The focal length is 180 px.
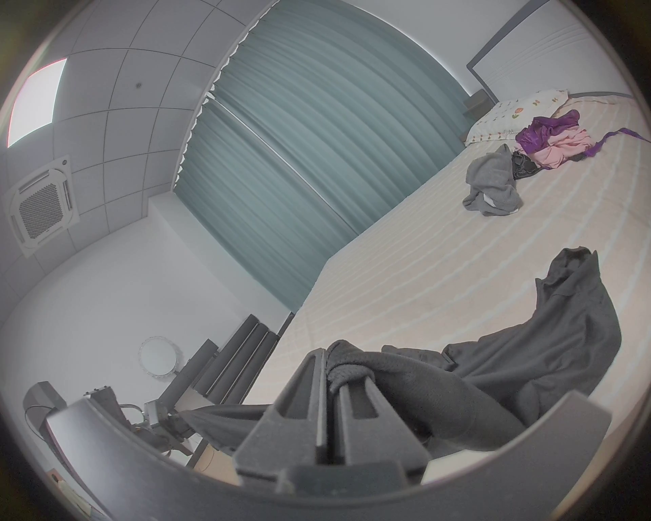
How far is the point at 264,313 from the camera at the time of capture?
95.58 inches

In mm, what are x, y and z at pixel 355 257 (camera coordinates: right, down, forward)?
(188, -19, 1063)

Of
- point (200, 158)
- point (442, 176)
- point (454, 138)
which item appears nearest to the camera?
point (442, 176)

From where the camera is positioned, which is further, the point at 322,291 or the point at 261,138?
the point at 261,138

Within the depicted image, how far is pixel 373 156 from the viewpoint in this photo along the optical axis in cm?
138.0

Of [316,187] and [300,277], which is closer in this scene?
[316,187]

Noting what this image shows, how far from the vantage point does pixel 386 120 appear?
1.20 metres

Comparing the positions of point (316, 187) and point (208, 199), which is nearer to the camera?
point (316, 187)

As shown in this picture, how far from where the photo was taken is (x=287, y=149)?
1.54 m

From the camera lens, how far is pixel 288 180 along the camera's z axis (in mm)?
1695

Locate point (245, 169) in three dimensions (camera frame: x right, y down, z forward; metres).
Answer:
(-0.899, -1.036, 1.748)

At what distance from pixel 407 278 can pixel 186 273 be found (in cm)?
276.9

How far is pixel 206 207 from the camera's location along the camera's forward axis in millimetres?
2187

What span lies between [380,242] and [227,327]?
2.32m

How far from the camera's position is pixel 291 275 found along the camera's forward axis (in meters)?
2.32

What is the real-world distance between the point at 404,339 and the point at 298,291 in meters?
2.18

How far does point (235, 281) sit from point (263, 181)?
55.91 inches

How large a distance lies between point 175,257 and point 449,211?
10.098ft

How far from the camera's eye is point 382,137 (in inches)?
50.27

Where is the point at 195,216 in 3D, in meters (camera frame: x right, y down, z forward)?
(-2.041, -0.690, 2.335)

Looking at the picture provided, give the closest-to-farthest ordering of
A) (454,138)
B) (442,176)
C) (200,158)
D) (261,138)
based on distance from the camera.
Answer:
(442,176) < (454,138) < (261,138) < (200,158)

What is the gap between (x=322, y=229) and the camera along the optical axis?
6.099ft

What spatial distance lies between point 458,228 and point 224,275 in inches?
101.84
